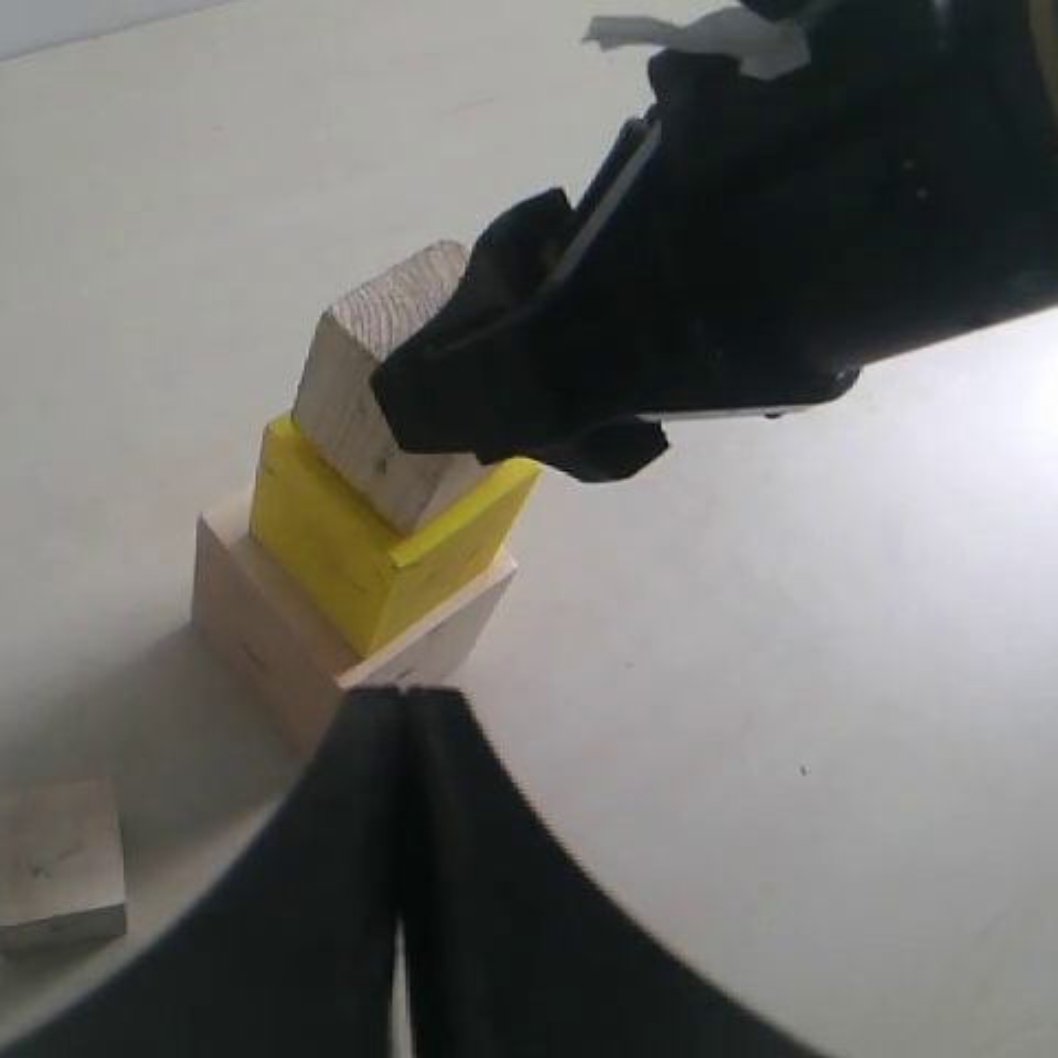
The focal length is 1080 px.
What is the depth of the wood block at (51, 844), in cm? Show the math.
True span ≈ 4.8 cm
Edges: (44, 786), (64, 942)
Apparent span = √((64 - 44)² + (942 - 786)²) = 157 px
Depth = focal length · true span / apparent span = 1080 · 4.8 / 157 = 33.0 cm
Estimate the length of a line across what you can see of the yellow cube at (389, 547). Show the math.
True span ≈ 7.8 cm
Edges: (251, 523), (488, 565)
Apparent span = √((488 - 251)² + (565 - 523)²) = 241 px
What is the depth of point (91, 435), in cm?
46.9
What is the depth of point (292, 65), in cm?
63.6
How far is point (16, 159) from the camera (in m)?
0.554
